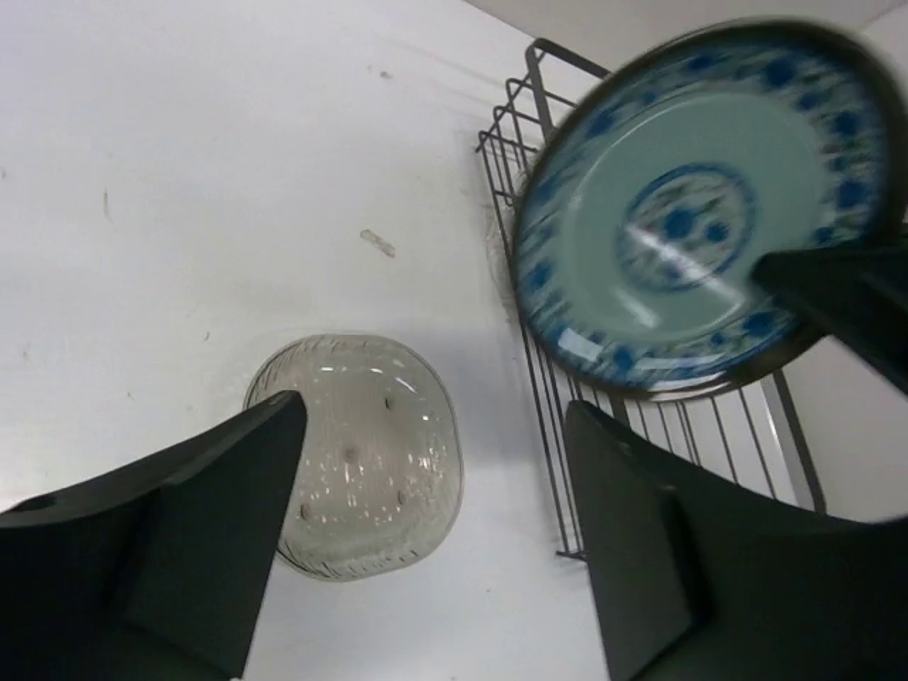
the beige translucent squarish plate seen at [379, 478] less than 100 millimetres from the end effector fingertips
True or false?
False.
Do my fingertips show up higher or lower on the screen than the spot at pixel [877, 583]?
Higher.
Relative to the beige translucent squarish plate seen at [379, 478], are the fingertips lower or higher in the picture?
Higher.
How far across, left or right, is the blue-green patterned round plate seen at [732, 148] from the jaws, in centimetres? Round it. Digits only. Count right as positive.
10
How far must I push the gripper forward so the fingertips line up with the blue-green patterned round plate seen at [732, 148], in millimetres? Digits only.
96
